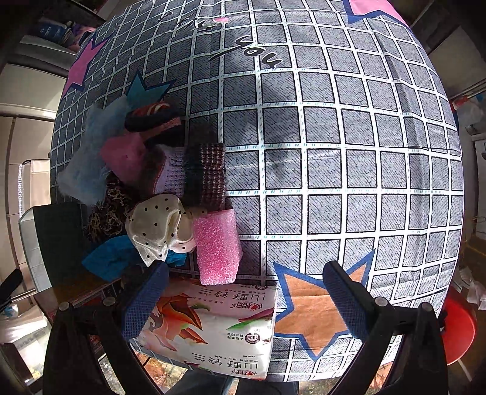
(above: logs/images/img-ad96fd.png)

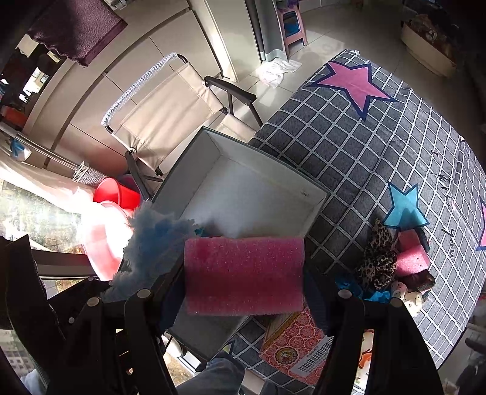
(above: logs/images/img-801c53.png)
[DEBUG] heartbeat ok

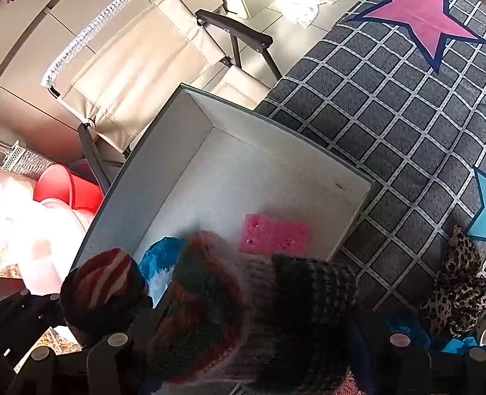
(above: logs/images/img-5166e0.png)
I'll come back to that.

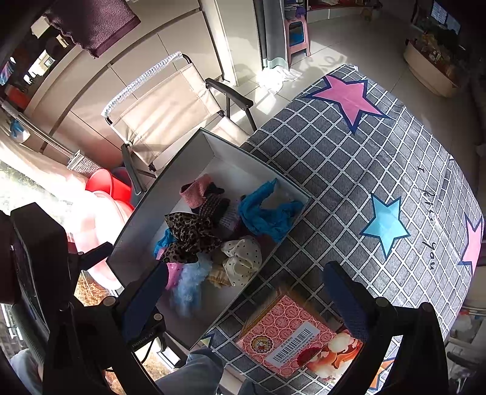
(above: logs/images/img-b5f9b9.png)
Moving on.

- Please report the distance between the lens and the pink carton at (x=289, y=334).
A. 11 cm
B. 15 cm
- B
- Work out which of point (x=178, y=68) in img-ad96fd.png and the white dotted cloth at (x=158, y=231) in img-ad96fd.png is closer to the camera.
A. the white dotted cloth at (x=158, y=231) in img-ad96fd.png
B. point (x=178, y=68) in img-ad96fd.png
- A
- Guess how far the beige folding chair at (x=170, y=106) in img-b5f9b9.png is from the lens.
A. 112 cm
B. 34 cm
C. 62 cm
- C
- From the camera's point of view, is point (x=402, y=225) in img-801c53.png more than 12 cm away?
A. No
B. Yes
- B
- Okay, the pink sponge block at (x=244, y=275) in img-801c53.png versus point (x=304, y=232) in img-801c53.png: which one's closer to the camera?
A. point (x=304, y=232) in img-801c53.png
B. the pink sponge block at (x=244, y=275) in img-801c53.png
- B
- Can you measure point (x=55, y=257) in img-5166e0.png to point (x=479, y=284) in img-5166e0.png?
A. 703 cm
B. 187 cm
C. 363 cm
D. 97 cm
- D
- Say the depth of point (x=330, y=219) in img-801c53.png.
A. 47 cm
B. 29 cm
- B
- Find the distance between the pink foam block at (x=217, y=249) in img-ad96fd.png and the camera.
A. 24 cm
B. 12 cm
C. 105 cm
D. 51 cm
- B
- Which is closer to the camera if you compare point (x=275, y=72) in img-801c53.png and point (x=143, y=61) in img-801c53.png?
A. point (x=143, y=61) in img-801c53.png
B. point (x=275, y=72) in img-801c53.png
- A
